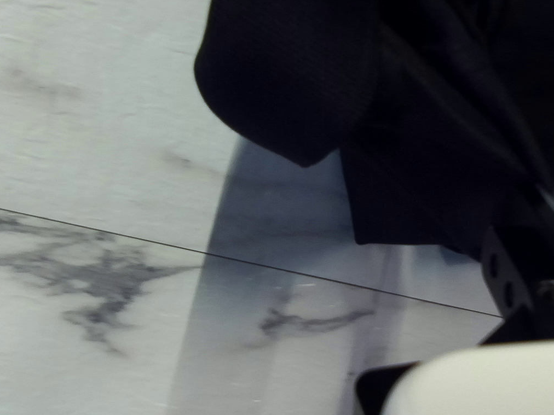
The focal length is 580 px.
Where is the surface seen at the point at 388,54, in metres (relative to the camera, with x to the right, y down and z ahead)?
(0.029, -0.040, 0.149)

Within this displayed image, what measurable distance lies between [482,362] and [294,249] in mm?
232

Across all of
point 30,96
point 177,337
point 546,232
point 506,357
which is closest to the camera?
point 506,357

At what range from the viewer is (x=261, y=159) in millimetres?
296

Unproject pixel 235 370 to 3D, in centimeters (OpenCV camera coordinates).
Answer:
(-2.1, 8.2, 29.2)

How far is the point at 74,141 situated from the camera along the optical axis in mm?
258

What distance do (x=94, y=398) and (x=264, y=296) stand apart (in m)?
0.092

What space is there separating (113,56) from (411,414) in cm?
23.4

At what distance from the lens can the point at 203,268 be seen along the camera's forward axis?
28.4 cm

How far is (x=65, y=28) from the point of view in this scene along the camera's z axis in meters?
0.256

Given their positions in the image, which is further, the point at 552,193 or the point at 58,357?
the point at 58,357

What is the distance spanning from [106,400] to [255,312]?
0.263ft

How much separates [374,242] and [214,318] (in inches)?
3.74

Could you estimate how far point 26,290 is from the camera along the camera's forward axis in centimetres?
25.1

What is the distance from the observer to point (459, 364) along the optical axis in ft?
0.241

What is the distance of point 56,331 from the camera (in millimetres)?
256

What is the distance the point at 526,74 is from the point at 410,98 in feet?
0.767

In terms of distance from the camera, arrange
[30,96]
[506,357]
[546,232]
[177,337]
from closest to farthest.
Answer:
[506,357], [546,232], [30,96], [177,337]

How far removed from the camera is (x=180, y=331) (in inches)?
11.00

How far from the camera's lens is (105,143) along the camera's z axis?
0.264 m

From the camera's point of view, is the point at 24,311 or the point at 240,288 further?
the point at 240,288

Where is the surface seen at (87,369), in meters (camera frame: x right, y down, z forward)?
(-0.084, 0.072, 0.262)

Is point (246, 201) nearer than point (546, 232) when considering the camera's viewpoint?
No
